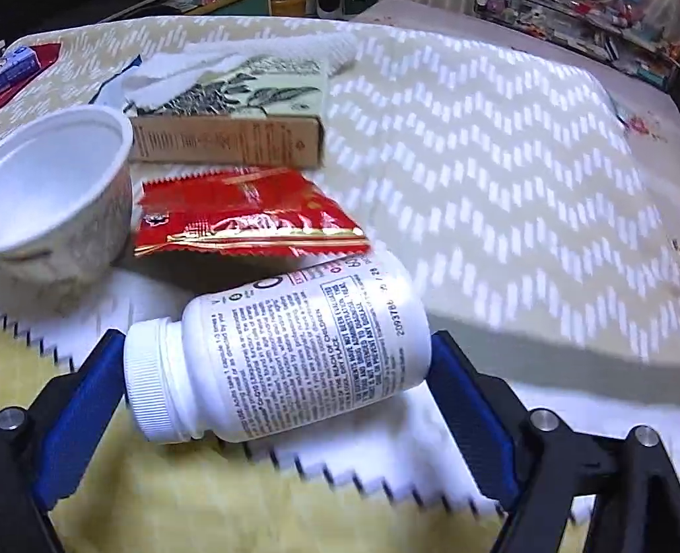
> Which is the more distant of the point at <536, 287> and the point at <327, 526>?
point at <536, 287>
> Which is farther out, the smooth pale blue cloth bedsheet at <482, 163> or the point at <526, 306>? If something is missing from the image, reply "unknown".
unknown
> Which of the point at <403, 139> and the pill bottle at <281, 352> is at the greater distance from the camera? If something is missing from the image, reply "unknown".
point at <403, 139>
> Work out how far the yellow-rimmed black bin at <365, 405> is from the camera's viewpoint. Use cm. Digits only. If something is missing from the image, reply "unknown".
unknown
